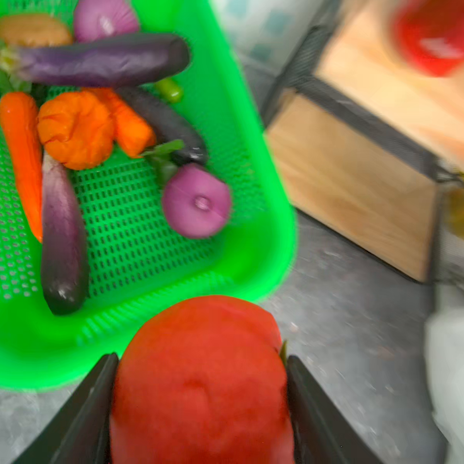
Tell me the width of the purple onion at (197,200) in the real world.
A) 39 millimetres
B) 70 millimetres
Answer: B
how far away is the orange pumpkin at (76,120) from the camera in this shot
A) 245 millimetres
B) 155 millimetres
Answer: A
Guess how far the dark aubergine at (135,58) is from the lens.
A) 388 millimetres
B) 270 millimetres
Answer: B
